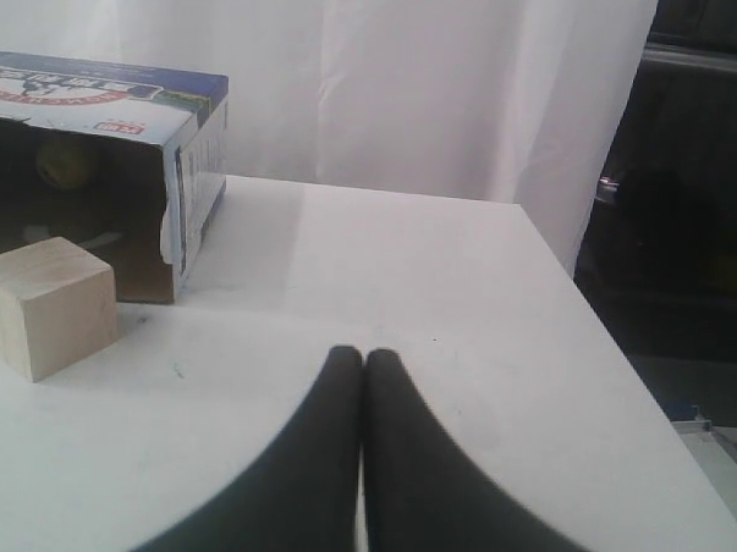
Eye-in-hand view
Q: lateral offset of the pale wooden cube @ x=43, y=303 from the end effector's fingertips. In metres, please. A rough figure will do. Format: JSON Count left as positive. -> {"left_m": 0.19}
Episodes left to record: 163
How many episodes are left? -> 163 episodes
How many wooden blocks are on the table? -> There is one wooden block on the table.
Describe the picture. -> A dark gripper points over a white table with a pale wooden block and an open printed box at the left, in front of a white curtain.
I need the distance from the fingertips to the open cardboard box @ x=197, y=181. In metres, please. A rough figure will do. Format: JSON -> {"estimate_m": 0.43}
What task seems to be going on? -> The gripper seems to be set up for handling objects on the table, though it isn't holding anything that can be seen.
